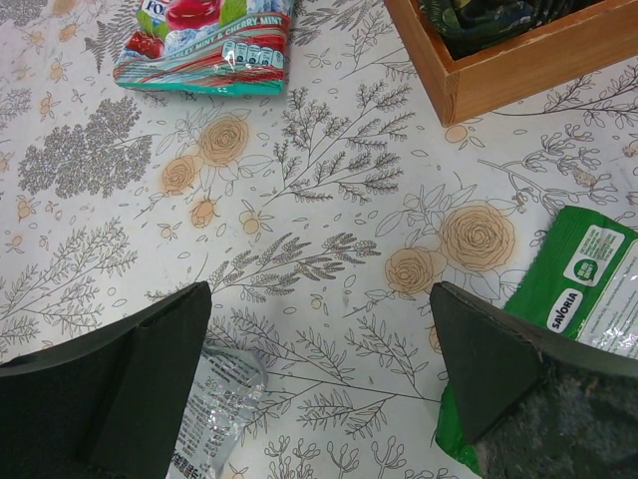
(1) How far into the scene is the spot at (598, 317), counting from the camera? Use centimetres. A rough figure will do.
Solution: 17 cm
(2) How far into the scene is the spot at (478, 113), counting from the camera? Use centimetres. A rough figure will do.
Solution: 23 cm
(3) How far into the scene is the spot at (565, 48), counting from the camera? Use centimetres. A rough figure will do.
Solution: 20 cm
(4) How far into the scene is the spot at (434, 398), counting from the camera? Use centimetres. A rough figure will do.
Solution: 20 cm
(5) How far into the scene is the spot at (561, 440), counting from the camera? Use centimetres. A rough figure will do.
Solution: 7 cm
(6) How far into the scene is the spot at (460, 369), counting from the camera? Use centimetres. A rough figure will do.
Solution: 12 cm
